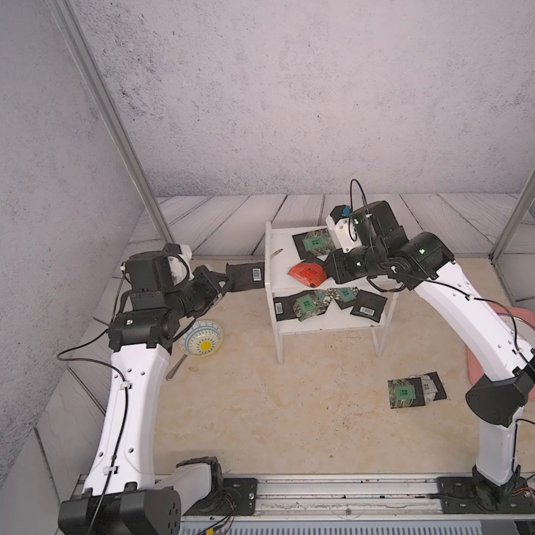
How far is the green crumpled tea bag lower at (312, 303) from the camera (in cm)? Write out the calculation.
True size ≈ 11.4 cm
Edges: (293, 311), (332, 295)
Size in pixels = √((332 - 293)² + (311 - 295)²) = 42 px
Focal length ≈ 340 px
Depth = focal length × true size / size in pixels = 340 × 11.4 / 42 = 92.3 cm
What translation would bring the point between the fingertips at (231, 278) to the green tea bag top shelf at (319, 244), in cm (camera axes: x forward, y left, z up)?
6.9, -19.0, 8.3
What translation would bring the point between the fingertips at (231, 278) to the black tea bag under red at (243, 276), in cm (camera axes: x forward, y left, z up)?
0.2, -2.5, 0.5
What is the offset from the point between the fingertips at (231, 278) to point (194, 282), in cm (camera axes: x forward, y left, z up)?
-9.9, 4.4, -0.7
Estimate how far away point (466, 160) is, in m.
0.996
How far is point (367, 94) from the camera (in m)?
0.860
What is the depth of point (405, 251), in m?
0.505
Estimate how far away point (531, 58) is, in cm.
80.1
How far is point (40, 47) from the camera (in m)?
0.675
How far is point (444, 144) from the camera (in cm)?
96.0
